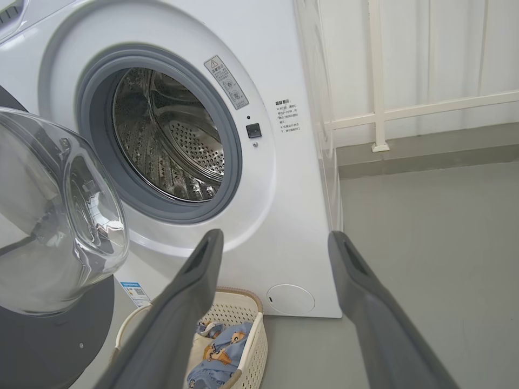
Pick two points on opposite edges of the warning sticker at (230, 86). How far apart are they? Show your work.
True span ≈ 8.0 cm
Edge pixels: (210, 59), (244, 106)
Span in the image = sqrt((244 - 210)^2 + (106 - 59)^2) = 58 px
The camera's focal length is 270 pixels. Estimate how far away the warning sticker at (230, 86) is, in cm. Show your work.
Depth = focal length * true span / span in the image = 270 * 8.0 / 58 = 37.2 cm
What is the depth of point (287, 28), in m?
0.324
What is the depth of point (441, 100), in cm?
103.9
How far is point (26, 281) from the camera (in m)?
0.277
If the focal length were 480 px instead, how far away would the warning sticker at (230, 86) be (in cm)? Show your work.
Depth = focal length * true span / span in the image = 480 * 8.0 / 58 = 66.2 cm
